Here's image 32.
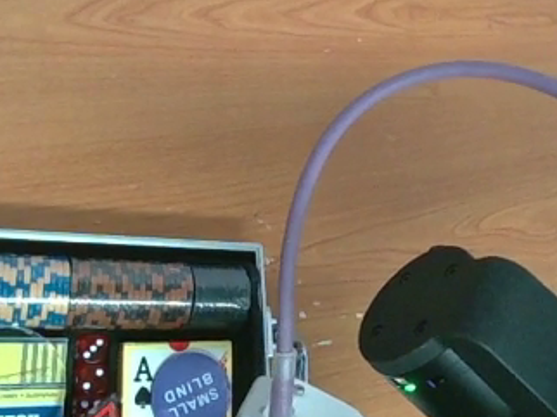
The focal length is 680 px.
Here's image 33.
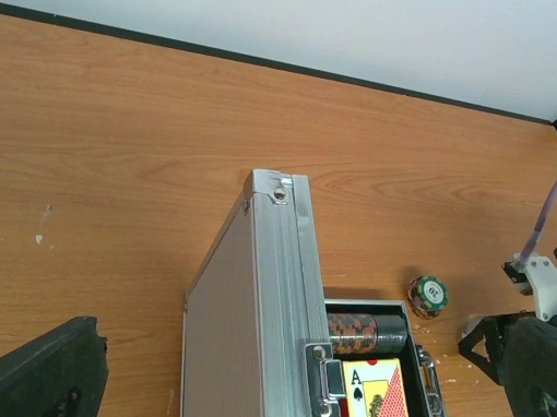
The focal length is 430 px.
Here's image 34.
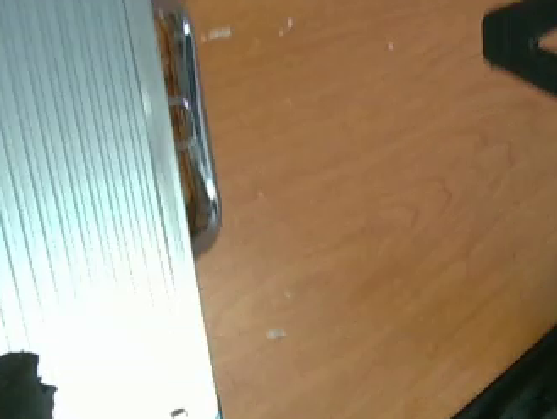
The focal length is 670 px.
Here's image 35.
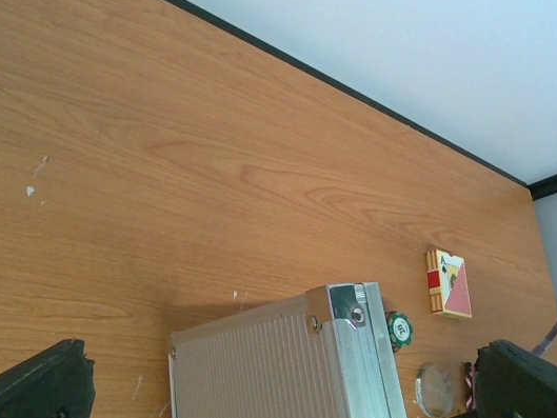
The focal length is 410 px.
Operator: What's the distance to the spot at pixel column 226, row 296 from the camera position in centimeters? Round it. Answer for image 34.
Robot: ~31 centimetres
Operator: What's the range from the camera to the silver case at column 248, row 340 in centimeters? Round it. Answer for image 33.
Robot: ~19 centimetres
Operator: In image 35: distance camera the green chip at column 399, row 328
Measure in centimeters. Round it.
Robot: ~48 centimetres
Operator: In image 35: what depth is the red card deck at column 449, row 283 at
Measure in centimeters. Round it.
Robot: ~58 centimetres
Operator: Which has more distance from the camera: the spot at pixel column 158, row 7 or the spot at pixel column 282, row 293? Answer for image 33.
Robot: The spot at pixel column 158, row 7
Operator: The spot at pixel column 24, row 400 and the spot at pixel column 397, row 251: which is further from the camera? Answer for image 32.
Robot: The spot at pixel column 397, row 251
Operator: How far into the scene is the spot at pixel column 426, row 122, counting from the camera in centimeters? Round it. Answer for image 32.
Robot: ~56 centimetres
